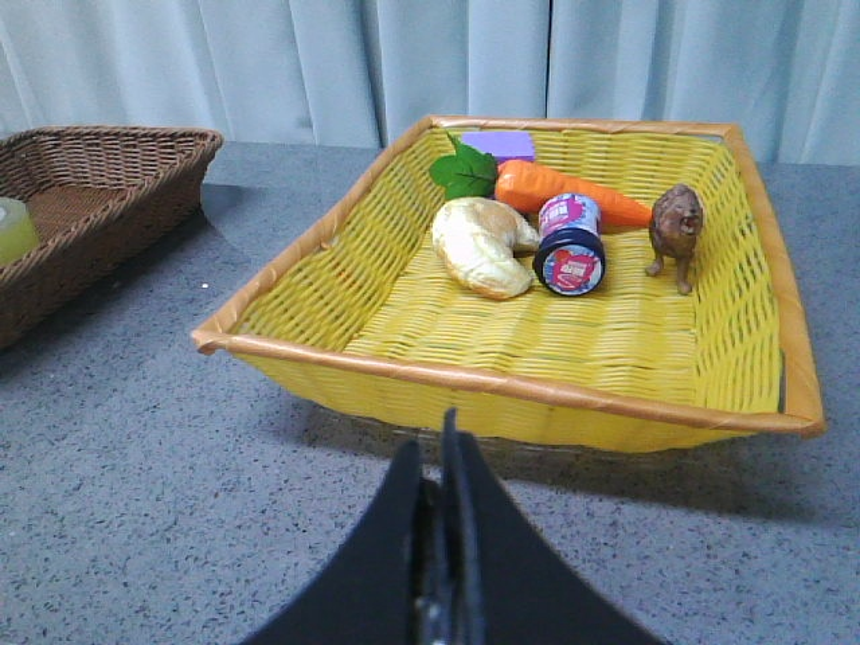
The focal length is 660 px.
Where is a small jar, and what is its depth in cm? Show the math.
Pixel: (569, 262)
Edge pixels: (540, 244), (602, 244)
Size in pixels = 602 - 540 = 62 px
Actual size ≈ 4.2 cm
Distance from the camera = focal length × actual size / size in pixels = 660 × 4.2 / 62 = 44.7 cm
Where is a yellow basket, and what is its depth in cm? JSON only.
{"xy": [354, 319], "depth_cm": 44.5}
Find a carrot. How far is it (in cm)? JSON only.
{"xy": [527, 184], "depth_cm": 51.5}
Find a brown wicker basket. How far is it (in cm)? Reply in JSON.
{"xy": [105, 188], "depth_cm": 69.0}
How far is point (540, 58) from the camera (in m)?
0.686
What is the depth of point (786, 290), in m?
0.347
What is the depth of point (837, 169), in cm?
66.4
